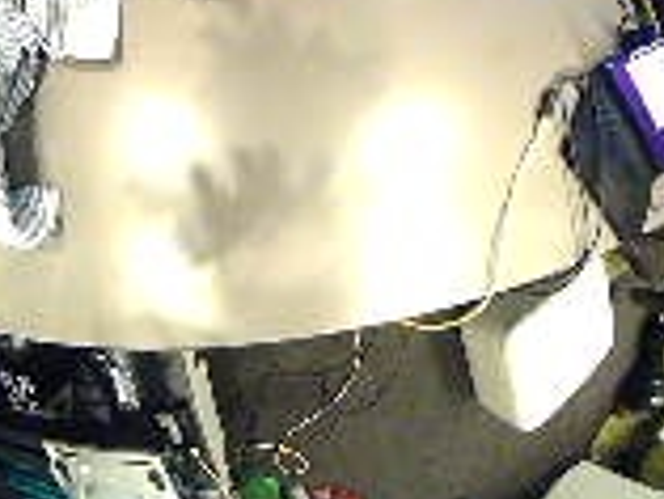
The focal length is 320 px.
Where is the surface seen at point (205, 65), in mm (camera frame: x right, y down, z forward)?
(-140, -180, 288)

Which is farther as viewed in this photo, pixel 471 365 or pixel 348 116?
pixel 471 365

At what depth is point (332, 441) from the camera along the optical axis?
1305mm

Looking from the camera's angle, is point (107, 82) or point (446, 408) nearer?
point (107, 82)

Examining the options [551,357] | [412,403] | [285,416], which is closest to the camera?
[551,357]

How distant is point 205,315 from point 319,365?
0.979 m

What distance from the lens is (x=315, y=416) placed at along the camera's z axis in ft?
3.761

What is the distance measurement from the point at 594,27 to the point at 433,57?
54.2 cm

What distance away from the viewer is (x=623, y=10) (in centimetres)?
50.3

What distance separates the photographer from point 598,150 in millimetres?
446

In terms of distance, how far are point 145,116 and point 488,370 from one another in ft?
4.075

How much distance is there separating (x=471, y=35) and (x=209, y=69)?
0.367m

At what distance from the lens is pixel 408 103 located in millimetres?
350

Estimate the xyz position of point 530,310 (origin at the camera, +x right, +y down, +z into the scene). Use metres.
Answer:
(0.599, 0.223, 0.891)

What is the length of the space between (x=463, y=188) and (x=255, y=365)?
1.022 metres

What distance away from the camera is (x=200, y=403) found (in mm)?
748

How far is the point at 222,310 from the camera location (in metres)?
0.325

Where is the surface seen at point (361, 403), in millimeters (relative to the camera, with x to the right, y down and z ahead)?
(102, 653, 1324)

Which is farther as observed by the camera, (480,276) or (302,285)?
(480,276)

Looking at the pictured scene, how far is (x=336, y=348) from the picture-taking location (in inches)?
48.63

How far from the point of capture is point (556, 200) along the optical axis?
0.439m

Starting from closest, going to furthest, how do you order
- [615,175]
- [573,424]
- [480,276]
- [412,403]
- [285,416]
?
[480,276], [615,175], [285,416], [412,403], [573,424]

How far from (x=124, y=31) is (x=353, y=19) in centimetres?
26.7
